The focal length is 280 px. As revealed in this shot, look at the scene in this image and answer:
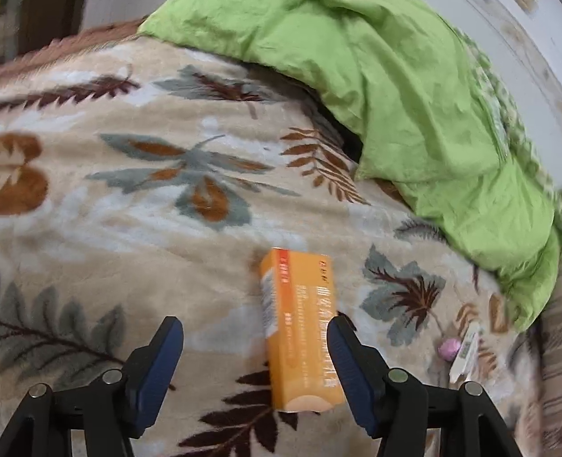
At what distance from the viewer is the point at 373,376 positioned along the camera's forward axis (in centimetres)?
7.4

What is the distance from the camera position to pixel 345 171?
0.356 meters

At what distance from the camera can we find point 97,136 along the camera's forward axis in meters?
0.192

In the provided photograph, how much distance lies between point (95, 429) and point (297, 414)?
13.4 centimetres

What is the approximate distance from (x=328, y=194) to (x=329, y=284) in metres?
0.149

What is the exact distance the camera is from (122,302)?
13.1cm

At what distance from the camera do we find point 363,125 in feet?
1.095

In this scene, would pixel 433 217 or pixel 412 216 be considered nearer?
pixel 412 216

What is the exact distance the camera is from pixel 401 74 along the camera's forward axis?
0.303 m

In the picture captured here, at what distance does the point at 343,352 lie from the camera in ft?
0.309

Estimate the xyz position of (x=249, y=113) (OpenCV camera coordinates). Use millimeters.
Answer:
(-36, -143, 320)

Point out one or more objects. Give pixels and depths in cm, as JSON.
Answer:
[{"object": "blanket", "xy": [78, 220], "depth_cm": 14.3}]

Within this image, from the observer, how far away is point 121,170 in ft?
0.606

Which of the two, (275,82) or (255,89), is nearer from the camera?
(255,89)

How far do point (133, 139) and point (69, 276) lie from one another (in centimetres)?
13.9

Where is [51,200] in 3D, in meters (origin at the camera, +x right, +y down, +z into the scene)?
(-0.156, -0.023, 0.139)

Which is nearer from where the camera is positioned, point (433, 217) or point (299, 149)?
point (299, 149)

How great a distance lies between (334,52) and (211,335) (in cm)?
35.1
